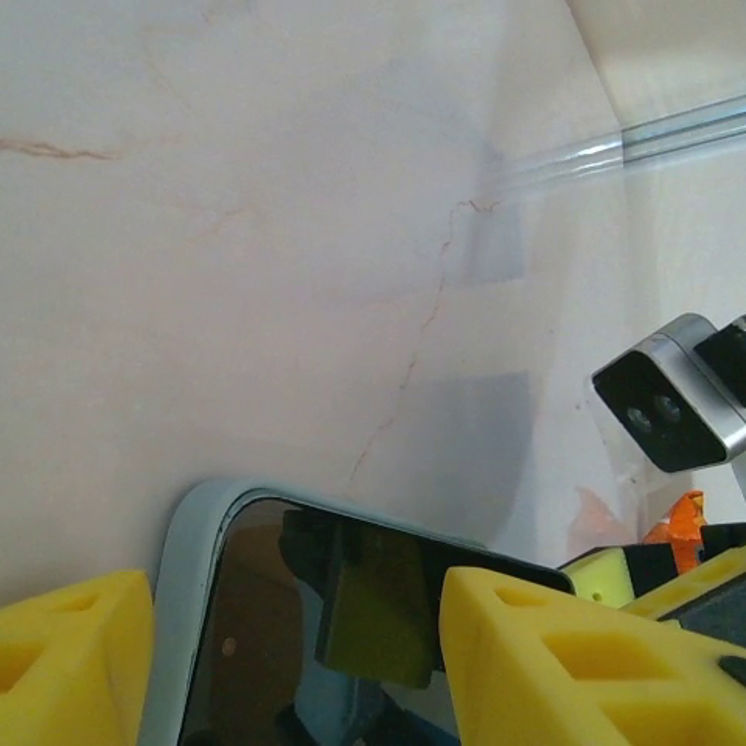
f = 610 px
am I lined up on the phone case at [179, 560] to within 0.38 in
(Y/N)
N
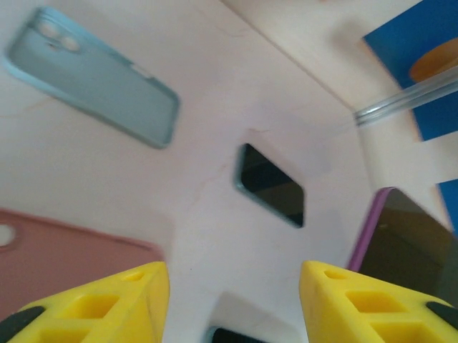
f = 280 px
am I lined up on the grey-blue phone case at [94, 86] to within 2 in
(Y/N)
N
